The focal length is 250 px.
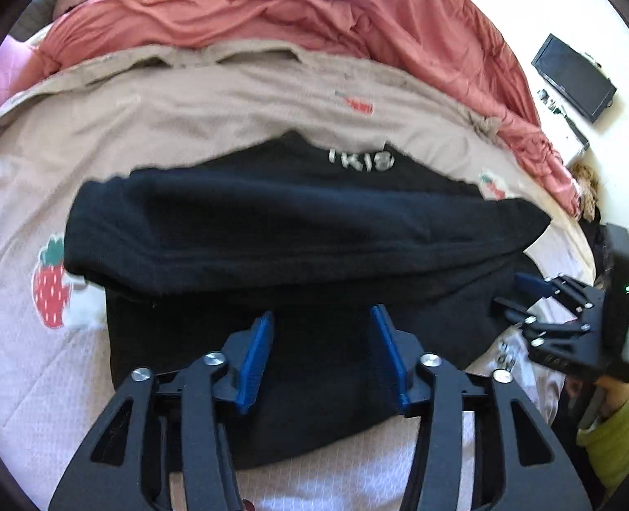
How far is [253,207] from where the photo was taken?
0.394 feet

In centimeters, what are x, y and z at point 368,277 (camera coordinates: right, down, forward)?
(3.1, 1.3, 14.3)

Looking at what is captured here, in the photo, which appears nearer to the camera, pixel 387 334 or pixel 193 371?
pixel 193 371

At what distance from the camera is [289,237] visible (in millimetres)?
126

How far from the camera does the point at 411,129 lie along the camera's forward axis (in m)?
0.35

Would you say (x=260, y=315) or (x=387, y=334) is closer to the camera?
(x=387, y=334)

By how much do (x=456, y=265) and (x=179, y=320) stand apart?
18.7 centimetres

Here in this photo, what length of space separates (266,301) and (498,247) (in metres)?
0.22

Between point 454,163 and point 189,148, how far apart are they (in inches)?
14.79

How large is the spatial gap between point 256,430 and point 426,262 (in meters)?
0.14

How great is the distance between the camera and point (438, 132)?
1.299 feet

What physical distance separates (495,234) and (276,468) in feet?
0.84

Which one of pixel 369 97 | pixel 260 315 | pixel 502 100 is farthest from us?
pixel 502 100

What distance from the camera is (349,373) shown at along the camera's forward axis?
12.2 cm

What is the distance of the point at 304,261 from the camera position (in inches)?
5.00

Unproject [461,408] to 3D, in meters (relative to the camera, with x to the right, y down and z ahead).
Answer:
(0.039, 0.041, 0.050)

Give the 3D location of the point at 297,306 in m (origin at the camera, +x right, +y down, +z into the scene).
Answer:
(-0.009, 0.027, 0.131)

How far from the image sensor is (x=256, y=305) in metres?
0.12

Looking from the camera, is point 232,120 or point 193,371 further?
point 232,120

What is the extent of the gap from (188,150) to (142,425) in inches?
8.38

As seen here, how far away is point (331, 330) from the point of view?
0.429 ft

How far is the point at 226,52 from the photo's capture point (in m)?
0.29

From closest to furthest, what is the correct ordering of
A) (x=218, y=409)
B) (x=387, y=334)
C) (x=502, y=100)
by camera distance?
(x=218, y=409), (x=387, y=334), (x=502, y=100)
